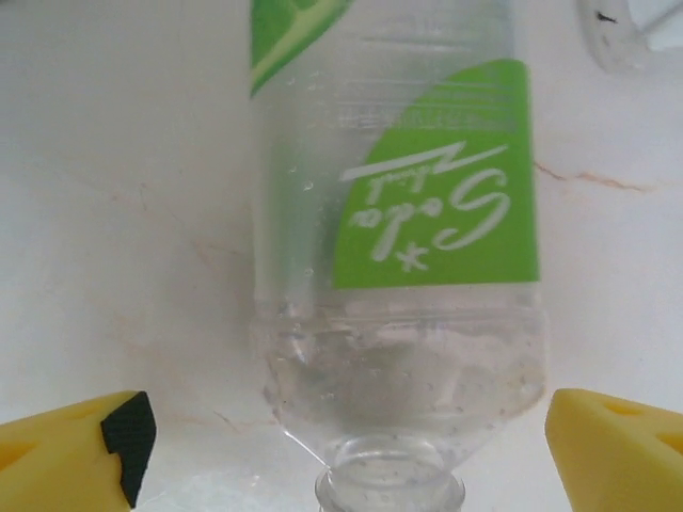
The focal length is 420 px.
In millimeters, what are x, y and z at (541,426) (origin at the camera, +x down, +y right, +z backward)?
(54, 64, -133)

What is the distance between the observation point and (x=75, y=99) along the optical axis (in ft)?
0.38

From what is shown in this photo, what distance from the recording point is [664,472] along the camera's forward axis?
0.199 feet

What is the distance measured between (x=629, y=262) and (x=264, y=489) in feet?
0.45

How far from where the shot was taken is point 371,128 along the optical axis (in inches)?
2.95

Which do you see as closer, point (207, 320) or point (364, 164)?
point (364, 164)

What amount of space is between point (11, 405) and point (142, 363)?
0.113 feet

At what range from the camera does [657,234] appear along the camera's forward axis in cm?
14.2

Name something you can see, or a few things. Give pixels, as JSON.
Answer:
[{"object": "close green-labelled bottle", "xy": [416, 213]}]

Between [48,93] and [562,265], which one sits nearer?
[48,93]

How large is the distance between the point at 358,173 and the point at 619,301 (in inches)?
4.51

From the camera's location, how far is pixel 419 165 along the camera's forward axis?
0.249ft

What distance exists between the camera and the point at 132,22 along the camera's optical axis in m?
0.12

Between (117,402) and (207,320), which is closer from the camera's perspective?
(117,402)

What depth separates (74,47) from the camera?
117 millimetres

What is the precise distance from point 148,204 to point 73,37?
0.05 meters

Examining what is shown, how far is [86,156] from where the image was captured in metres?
0.12

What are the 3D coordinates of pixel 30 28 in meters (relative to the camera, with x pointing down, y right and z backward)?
(-0.063, -0.086, -0.115)
